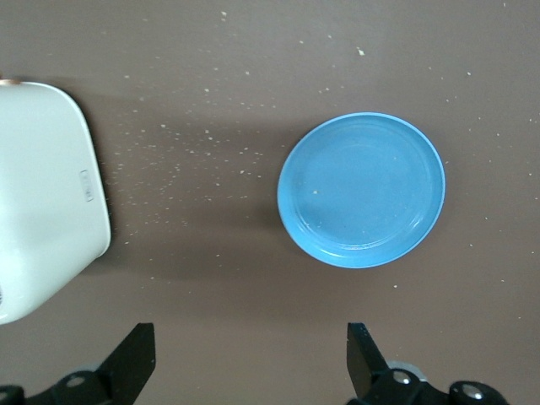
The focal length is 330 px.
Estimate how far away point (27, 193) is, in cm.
30.1
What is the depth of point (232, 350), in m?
0.526
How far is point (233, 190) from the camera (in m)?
0.426
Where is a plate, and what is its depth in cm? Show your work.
Location: (360, 187)
Opposite edges: (278, 190), (445, 190)
Size in pixels = 445 − 278 = 167 px
Actual size ≈ 19.7 cm
Distance from the camera = focal length × actual size ÷ size in pixels = 330 × 19.7 ÷ 167 = 38.9 cm
